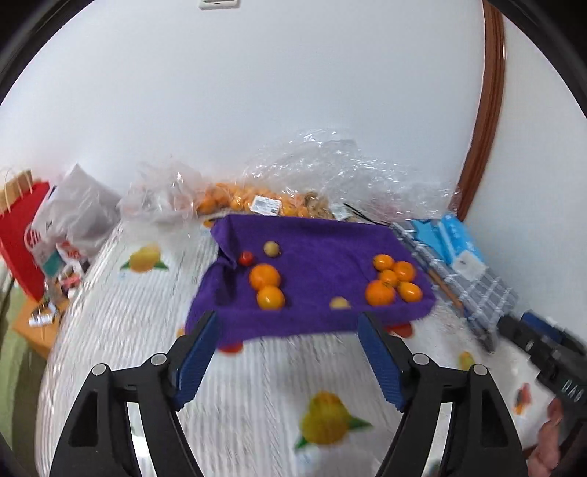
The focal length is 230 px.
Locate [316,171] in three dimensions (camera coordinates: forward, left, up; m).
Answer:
(0.490, -0.062, 0.190)

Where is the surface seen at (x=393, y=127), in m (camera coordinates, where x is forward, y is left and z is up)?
(0.472, -0.270, 0.329)

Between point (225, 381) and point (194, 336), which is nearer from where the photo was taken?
point (194, 336)

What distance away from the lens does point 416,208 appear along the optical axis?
21.42 inches

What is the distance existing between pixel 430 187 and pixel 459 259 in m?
0.321

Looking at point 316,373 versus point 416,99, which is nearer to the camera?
point 316,373

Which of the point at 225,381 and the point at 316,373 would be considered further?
the point at 316,373

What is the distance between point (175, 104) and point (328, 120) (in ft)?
1.168

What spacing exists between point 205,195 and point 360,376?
0.419 m

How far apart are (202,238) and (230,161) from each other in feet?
0.694

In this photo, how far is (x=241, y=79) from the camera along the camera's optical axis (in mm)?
367

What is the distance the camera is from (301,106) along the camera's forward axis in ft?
1.396

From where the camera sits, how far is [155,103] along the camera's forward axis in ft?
1.170

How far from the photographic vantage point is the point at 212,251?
35.8cm

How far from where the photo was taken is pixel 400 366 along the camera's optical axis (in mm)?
66

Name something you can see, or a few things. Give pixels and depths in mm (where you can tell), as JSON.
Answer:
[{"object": "red paper bag", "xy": [22, 234]}, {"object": "fruit-print tablecloth", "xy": [256, 385], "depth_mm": 207}, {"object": "small red fruit", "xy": [245, 259], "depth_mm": 327}, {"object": "small yellowish fruit", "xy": [272, 248], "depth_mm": 354}, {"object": "purple towel", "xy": [311, 252], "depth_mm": 389}]

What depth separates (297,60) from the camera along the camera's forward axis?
0.353 m

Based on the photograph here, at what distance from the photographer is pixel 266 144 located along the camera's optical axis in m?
0.468
